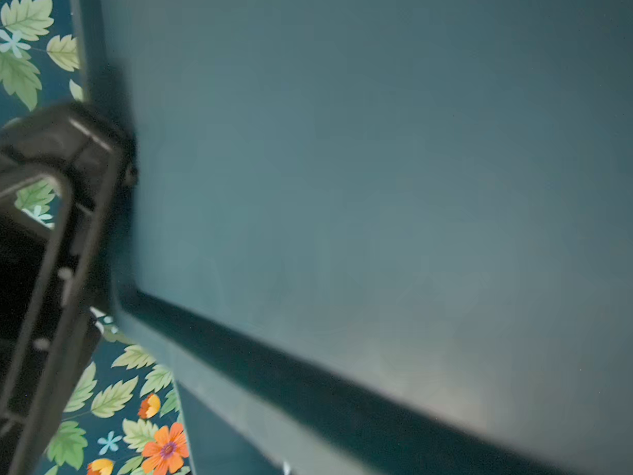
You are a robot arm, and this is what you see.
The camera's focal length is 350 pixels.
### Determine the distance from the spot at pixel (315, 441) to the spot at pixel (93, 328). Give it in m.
0.080 metres

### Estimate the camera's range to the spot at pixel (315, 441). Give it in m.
0.038 metres

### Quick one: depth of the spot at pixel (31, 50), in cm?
49.3 centimetres

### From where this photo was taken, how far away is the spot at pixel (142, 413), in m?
0.610 metres

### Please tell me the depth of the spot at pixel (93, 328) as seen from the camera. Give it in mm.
94 millimetres

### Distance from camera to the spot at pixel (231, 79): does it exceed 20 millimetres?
yes

